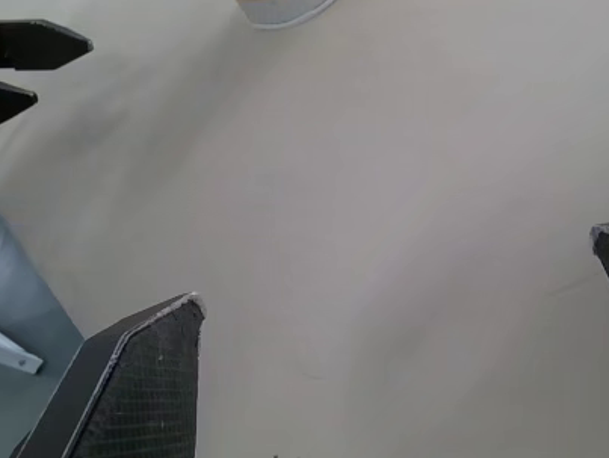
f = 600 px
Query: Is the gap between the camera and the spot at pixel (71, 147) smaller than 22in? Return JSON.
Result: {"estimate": true}
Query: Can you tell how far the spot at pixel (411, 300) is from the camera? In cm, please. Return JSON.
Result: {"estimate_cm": 20}
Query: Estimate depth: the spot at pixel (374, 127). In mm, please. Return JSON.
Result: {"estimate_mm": 247}
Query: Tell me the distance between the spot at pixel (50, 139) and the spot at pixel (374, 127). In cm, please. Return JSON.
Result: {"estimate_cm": 21}
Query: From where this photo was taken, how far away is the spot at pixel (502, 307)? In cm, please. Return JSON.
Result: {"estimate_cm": 18}
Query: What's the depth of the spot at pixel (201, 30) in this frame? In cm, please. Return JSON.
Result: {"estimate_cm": 35}
